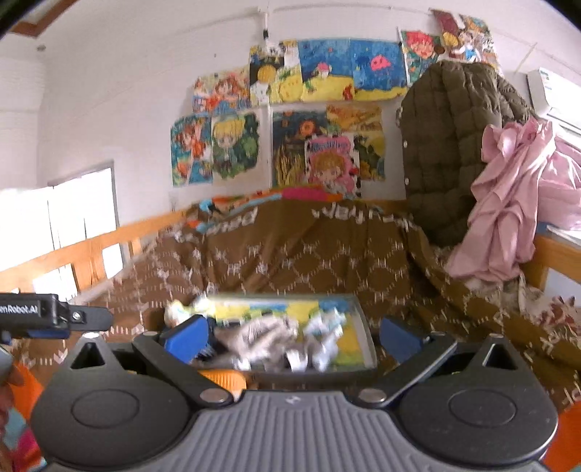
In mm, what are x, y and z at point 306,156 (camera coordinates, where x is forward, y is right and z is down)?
(1197, 56, -444)

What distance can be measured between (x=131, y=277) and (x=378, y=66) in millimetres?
1345

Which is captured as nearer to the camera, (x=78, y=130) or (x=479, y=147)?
(x=479, y=147)

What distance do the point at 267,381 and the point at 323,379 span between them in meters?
0.082

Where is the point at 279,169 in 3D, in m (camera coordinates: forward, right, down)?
(1.236, -0.069, -0.395)

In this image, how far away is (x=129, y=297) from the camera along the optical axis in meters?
0.513

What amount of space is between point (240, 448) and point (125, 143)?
178.6 cm

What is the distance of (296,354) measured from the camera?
1.220 ft

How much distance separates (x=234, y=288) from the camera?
66.8cm

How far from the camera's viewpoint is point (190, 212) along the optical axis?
1169 millimetres

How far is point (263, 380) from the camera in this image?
1.180 ft

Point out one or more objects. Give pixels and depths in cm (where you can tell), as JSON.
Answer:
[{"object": "window", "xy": [84, 217]}, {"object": "white wall", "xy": [127, 90], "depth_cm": 123.5}, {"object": "air conditioner", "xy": [555, 97]}]

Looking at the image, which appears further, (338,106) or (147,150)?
(147,150)

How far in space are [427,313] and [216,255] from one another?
56.9 centimetres

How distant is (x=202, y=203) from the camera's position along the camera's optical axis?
1.137m

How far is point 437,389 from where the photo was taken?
5.3cm

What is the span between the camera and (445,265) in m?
0.627

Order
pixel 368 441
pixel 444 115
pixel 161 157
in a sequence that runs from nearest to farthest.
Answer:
pixel 368 441
pixel 444 115
pixel 161 157
